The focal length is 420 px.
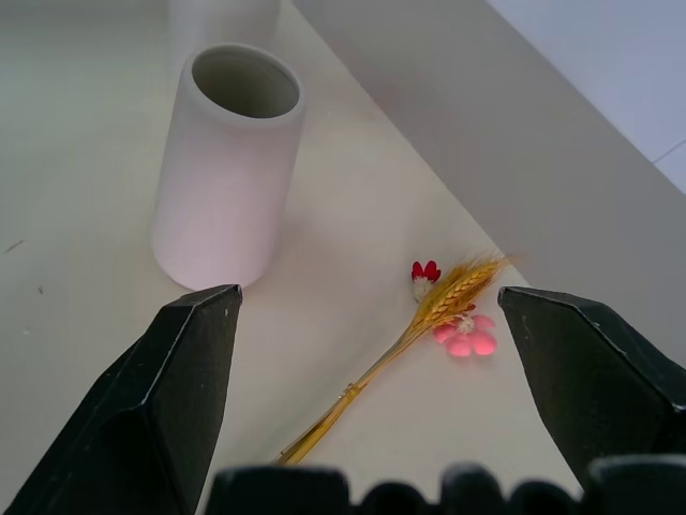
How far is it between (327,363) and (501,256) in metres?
0.216

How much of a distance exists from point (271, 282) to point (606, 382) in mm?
245

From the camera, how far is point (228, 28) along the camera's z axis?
0.941 ft

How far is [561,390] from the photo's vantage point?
0.262ft

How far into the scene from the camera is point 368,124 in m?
0.442

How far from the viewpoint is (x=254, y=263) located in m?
0.263

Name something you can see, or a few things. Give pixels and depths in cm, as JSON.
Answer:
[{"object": "cylinder vase", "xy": [224, 171], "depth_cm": 19.7}]

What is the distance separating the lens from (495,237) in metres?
0.417

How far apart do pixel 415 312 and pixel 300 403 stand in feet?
0.383

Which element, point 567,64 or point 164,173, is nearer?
point 164,173

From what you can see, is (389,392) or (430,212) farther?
(430,212)

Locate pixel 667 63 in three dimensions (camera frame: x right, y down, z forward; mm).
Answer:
(435, -254, 557)

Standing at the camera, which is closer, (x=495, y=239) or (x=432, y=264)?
(x=432, y=264)

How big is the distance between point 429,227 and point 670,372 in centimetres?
33.0

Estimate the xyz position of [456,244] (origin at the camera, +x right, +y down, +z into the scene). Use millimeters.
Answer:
(108, -11, 389)

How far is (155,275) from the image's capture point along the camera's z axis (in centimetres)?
27.0

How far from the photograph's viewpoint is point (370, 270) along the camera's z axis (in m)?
0.334

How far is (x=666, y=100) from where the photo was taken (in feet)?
1.872
